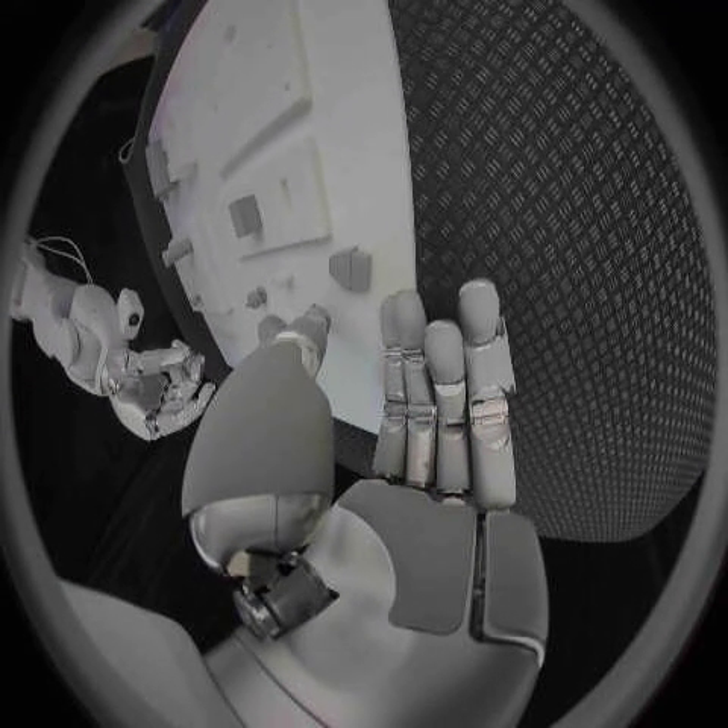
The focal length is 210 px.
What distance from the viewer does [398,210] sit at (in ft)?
0.31

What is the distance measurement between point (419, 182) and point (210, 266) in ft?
0.75

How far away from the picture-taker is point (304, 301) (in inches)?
6.10

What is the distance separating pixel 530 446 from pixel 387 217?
174mm

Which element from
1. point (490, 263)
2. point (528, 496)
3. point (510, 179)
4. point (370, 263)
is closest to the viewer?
point (510, 179)

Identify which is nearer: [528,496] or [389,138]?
[389,138]

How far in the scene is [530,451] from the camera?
13.3cm

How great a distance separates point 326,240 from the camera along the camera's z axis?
11.9cm

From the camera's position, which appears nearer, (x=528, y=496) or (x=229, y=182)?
(x=229, y=182)

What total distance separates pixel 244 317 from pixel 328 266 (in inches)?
5.42

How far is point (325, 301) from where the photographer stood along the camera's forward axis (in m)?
0.15

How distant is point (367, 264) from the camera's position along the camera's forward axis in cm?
11.0

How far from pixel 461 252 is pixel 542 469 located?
6.70 inches

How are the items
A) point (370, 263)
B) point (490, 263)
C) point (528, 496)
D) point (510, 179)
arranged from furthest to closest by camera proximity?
point (528, 496) → point (370, 263) → point (490, 263) → point (510, 179)

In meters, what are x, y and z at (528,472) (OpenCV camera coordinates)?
(0.150, 0.081, 0.144)

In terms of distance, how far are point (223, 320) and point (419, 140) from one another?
27.5 centimetres

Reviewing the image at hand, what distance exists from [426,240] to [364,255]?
0.04 metres

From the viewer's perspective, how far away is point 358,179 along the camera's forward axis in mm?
92

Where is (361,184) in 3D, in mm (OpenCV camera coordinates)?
(-3, -78, 93)

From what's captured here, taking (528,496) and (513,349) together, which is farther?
(528,496)

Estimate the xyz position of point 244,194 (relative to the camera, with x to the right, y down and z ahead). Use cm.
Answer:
(-9.4, -10.4, 11.8)

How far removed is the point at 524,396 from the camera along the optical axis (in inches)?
4.54

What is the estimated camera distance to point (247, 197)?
4.18 inches
